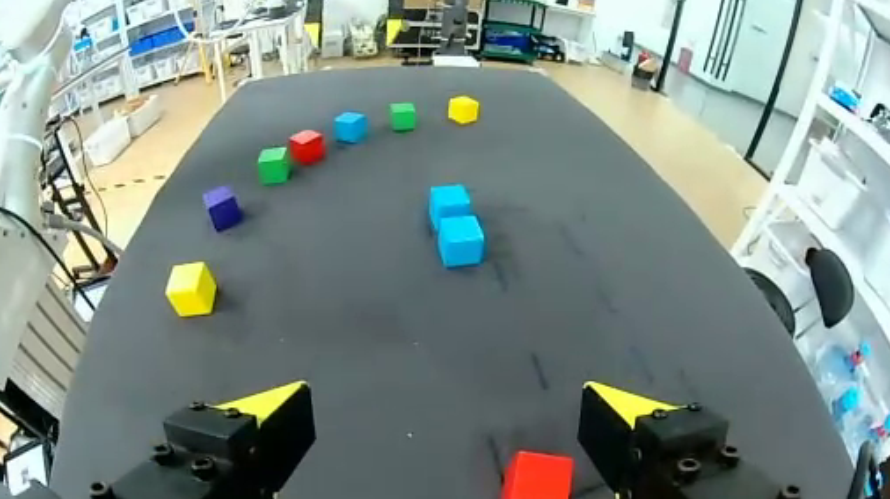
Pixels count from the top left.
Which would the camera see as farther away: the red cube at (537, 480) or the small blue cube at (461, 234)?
The small blue cube is the farther one.
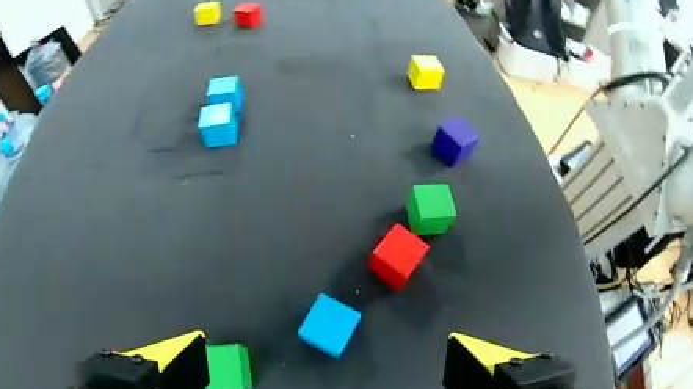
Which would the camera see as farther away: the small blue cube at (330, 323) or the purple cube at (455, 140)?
The purple cube is the farther one.
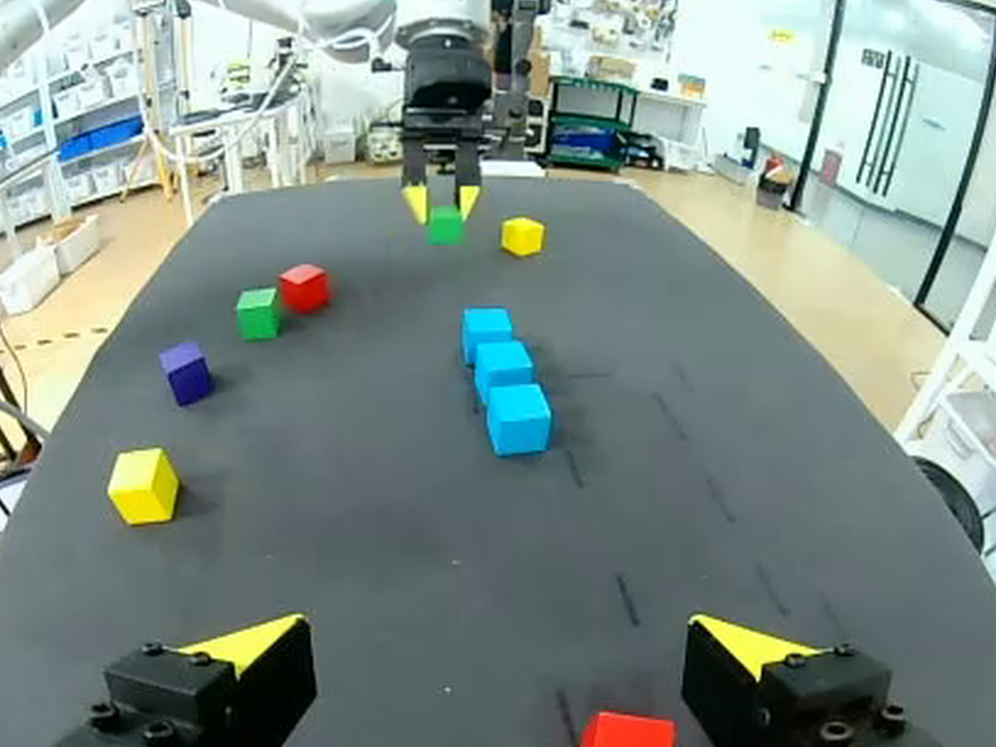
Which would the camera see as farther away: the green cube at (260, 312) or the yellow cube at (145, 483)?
The green cube is the farther one.
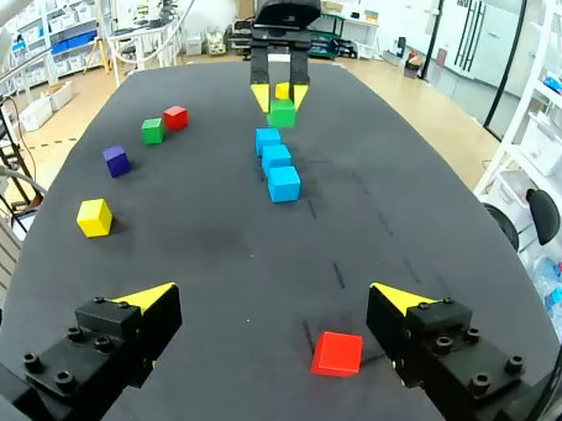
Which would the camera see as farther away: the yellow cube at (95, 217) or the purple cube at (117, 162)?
The purple cube is the farther one.
